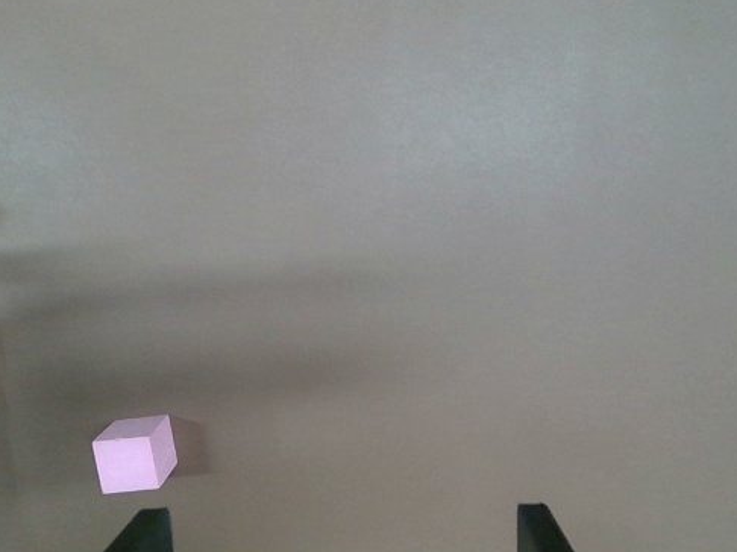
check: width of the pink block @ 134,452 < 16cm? Yes.
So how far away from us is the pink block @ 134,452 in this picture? 59.8cm.
